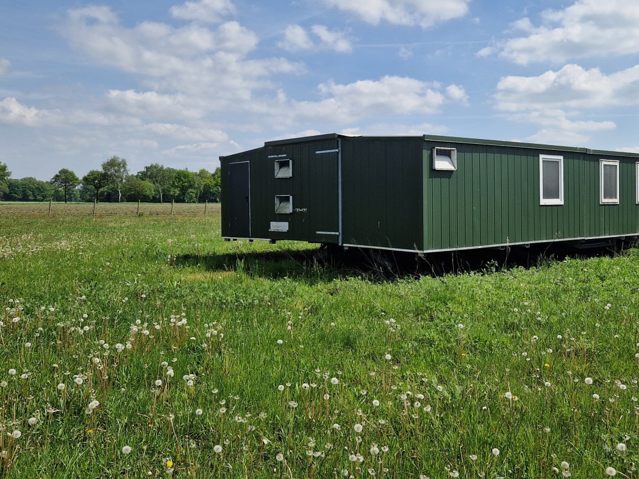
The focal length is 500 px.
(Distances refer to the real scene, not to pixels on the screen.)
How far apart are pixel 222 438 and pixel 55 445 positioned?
43.0 inches

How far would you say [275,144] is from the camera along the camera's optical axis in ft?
44.1

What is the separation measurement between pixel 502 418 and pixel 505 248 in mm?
10561

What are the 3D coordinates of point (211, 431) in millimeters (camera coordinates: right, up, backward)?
(-733, -1328, -3658)

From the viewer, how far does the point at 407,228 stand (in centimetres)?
1084

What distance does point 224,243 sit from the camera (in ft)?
58.9

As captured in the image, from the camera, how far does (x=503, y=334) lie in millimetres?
5871

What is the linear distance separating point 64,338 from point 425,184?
288 inches

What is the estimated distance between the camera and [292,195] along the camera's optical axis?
13141mm

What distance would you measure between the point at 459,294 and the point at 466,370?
12.1 ft

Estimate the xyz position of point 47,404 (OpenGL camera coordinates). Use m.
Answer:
(-1.97, -1.19, -3.94)

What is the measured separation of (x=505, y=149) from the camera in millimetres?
12038

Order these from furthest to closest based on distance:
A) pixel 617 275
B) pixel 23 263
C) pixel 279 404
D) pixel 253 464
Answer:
1. pixel 23 263
2. pixel 617 275
3. pixel 279 404
4. pixel 253 464

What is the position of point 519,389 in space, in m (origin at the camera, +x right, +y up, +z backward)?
(1.68, -1.25, -4.15)

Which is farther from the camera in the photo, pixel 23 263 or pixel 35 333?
pixel 23 263

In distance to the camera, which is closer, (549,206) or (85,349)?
(85,349)

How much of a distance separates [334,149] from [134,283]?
5316mm

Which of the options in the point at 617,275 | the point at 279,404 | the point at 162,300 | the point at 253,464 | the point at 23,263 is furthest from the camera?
the point at 23,263

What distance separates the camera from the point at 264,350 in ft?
17.7

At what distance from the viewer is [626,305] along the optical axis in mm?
7131

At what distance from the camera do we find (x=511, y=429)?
3.48 meters

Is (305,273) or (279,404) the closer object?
(279,404)

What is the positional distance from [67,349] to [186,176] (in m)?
75.0
